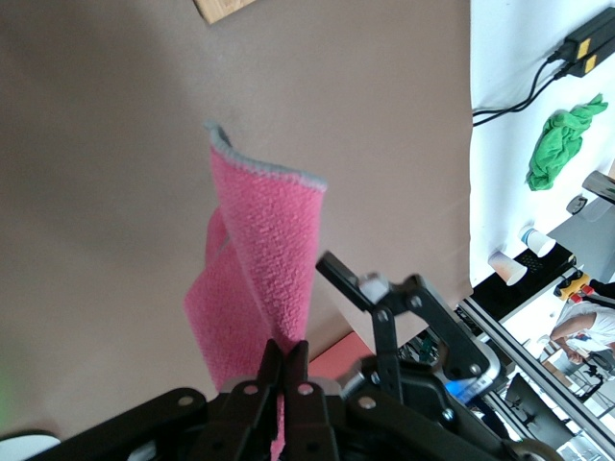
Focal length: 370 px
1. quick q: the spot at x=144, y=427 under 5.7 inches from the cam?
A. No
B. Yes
B
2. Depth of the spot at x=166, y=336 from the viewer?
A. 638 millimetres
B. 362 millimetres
A
